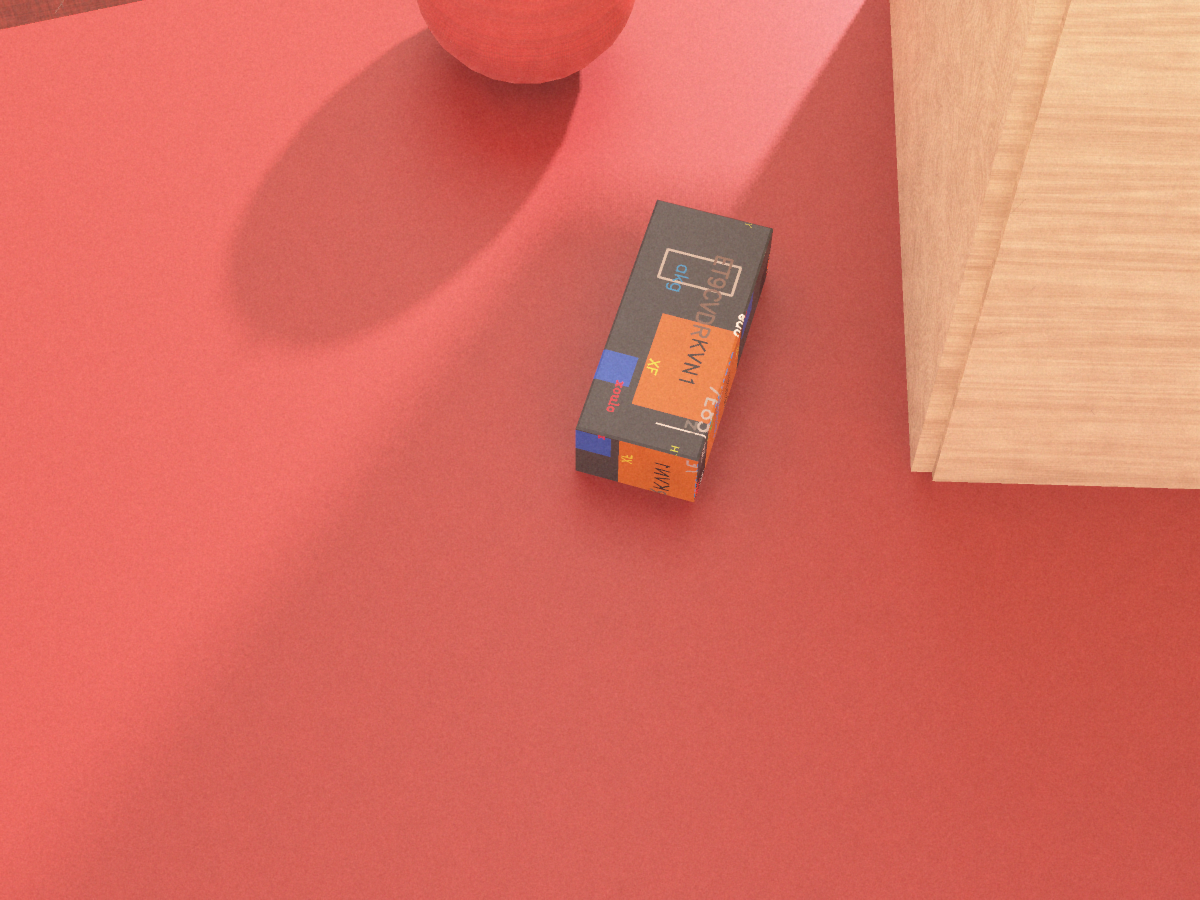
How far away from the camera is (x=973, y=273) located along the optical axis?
663mm

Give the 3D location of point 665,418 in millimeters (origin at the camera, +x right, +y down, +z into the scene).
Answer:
(22, -10, 742)

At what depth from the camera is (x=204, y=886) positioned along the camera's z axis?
27.27 inches

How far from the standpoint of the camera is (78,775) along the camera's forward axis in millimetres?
710

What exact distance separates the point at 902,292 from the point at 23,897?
14.26 inches

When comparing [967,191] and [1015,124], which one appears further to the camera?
[967,191]

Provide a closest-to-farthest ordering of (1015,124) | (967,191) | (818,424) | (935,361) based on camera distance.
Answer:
(1015,124)
(967,191)
(935,361)
(818,424)

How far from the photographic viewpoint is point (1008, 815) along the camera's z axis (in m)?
0.71

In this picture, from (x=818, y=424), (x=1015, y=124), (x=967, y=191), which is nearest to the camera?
(x=1015, y=124)

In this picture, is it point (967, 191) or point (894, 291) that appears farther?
point (894, 291)

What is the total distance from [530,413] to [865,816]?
0.594ft

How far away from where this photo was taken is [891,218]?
81.9 centimetres

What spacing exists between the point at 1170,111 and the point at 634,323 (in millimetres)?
225

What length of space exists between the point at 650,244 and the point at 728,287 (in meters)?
0.03

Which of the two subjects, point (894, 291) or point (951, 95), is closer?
point (951, 95)

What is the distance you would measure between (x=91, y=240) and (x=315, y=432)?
117mm

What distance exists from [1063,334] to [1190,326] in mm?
38

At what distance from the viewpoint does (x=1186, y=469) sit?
0.75 m

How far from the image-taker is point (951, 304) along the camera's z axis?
2.251ft

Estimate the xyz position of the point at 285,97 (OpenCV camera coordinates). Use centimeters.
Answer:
(-11.8, -13.2, 84.4)

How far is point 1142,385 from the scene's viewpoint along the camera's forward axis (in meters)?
0.71

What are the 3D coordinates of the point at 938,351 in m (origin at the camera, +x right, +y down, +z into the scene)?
(0.107, -0.031, 0.711)

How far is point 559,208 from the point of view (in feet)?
2.69
